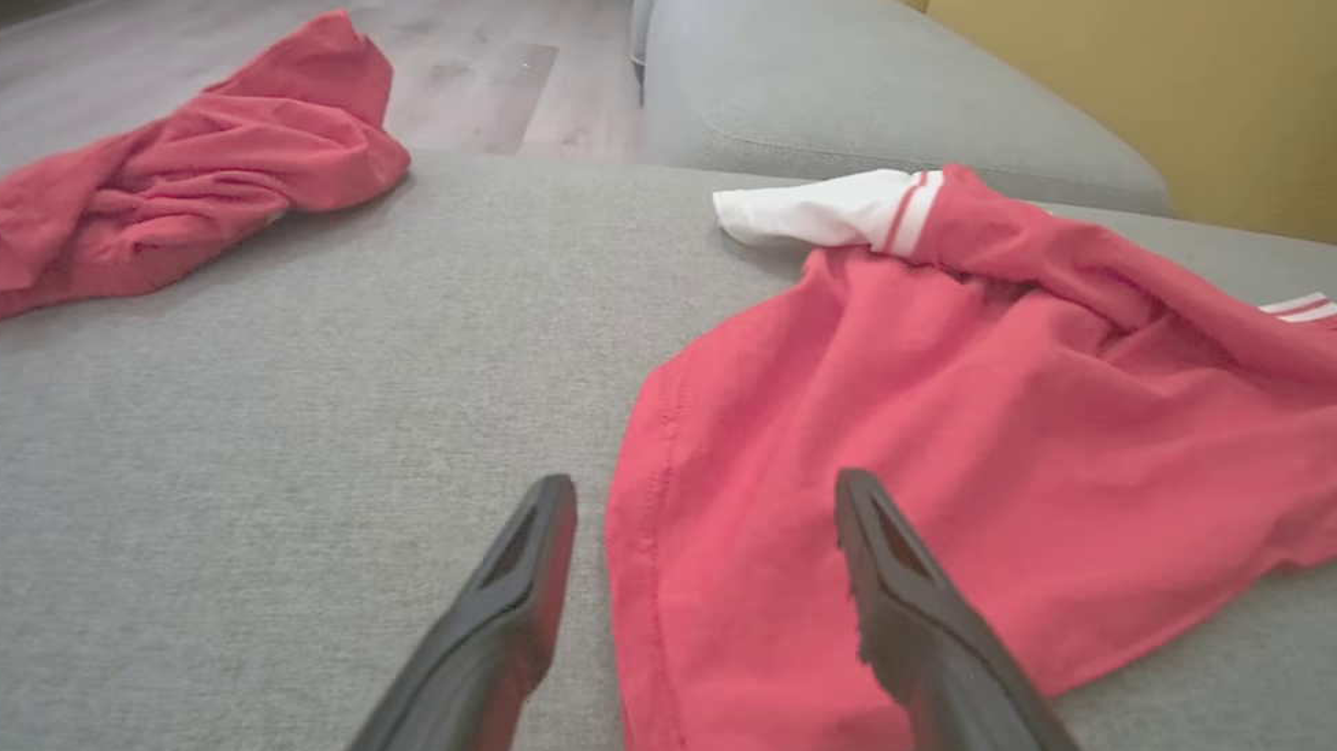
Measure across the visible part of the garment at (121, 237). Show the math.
True size ≈ 6.1 cm
Opposite edges: (77, 150), (149, 290)
Apparent size = √((149 − 77)² + (290 − 150)²) = 157 px
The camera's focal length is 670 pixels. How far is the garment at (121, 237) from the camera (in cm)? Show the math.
Distance from the camera = focal length × true size ÷ apparent size = 670 × 6.1 ÷ 157 = 26.0 cm
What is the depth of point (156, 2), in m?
2.076
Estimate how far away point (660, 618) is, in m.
0.184
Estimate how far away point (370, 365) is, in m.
0.245
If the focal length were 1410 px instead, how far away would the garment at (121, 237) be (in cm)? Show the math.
Distance from the camera = focal length × true size ÷ apparent size = 1410 × 6.1 ÷ 157 = 54.8 cm
